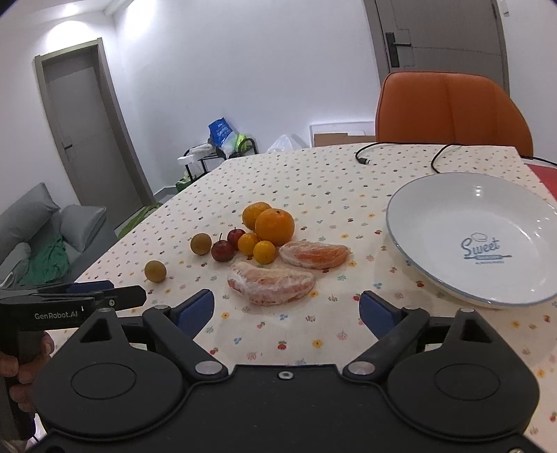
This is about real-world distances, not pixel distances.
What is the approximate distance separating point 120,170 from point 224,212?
2702 mm

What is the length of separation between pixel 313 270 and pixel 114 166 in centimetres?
287.8

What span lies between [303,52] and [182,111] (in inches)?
49.15

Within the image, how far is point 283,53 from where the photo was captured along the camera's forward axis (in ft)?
4.97

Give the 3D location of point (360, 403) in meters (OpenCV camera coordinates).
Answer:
(0.017, 0.037, 0.043)

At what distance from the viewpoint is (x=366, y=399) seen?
0.04m

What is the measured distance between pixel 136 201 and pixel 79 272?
1.62 metres

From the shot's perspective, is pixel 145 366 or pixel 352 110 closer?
pixel 145 366

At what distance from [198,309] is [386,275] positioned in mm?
169

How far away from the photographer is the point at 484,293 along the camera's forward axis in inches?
6.27

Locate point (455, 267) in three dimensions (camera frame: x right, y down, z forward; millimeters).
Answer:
(158, 36, 192)

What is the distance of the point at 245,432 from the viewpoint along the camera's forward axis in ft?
0.12

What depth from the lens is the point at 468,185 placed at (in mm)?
250

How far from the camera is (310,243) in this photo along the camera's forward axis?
0.847 ft

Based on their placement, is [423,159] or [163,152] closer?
[423,159]

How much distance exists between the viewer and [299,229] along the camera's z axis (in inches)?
12.23

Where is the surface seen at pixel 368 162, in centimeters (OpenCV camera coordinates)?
(16.1, -11.6, 43.8)

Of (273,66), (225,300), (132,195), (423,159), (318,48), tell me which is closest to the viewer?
(225,300)

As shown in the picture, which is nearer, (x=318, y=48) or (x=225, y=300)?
(x=225, y=300)

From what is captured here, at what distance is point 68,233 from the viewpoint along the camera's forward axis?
4.573 ft

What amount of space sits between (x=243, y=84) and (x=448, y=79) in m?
1.60

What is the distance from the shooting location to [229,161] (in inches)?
25.49

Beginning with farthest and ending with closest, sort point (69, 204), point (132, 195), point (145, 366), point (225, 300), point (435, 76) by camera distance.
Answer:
1. point (132, 195)
2. point (69, 204)
3. point (435, 76)
4. point (225, 300)
5. point (145, 366)
